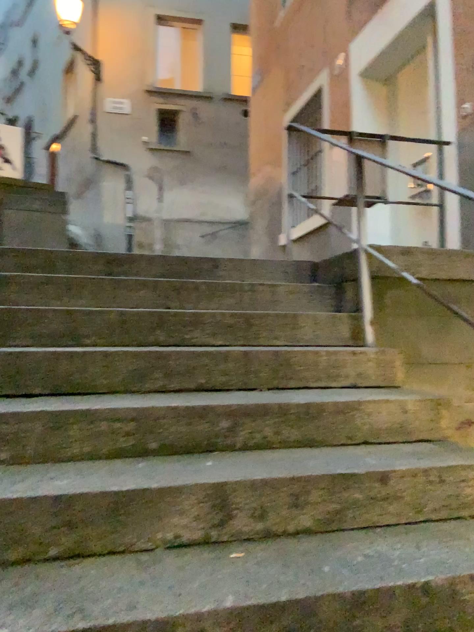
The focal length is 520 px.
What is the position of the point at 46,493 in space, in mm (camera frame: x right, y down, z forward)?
(-468, 457, 1289)

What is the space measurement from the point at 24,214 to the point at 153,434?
3.12 m

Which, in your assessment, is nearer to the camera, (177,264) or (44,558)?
(44,558)

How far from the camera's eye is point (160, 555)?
1.32 metres

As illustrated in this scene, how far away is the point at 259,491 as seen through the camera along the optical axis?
1.45m

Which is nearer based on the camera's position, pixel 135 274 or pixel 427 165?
pixel 135 274

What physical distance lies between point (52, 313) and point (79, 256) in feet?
2.45

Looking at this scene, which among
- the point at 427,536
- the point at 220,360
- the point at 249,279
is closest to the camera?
the point at 427,536

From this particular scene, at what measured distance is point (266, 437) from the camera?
1779 millimetres

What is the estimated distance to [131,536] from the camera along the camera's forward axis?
4.40 ft

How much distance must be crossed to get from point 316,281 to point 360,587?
6.21ft

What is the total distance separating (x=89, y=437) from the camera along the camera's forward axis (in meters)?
1.62

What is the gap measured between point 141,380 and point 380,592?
1.12 meters

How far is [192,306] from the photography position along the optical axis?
2.63m

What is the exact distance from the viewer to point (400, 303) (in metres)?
2.66

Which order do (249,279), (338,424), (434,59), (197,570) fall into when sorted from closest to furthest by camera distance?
(197,570) < (338,424) < (249,279) < (434,59)

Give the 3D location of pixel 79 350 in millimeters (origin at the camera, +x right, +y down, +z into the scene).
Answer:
(-586, 155, 1945)

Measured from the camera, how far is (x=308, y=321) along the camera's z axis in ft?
8.66

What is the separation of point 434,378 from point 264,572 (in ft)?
5.59

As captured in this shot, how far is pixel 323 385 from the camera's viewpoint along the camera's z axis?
2.17 metres

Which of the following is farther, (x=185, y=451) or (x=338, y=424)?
(x=338, y=424)

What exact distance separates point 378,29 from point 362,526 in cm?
418

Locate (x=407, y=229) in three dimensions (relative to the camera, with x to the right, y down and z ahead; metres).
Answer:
(1.46, -0.68, 4.44)
